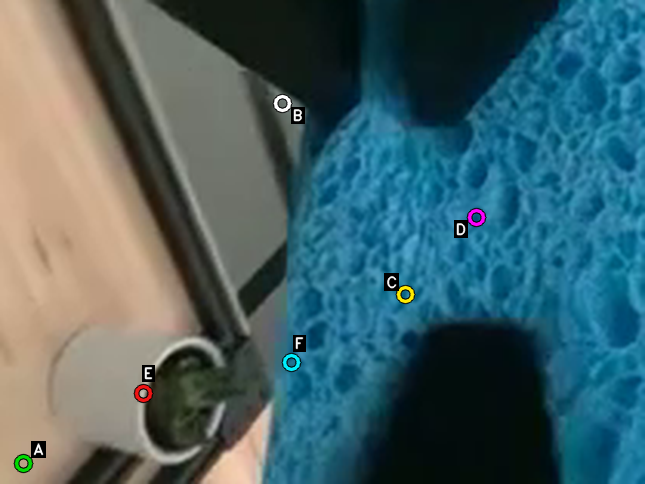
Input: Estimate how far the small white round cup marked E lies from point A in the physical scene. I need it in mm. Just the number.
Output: 91
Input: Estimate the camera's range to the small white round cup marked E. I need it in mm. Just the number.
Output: 591
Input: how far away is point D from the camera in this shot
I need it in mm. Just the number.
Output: 103
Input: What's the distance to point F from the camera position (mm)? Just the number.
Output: 103
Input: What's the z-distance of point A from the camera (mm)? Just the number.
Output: 620
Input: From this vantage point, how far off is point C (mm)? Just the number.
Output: 103
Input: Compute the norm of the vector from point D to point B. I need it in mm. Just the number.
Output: 2100
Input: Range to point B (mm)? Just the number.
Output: 2180
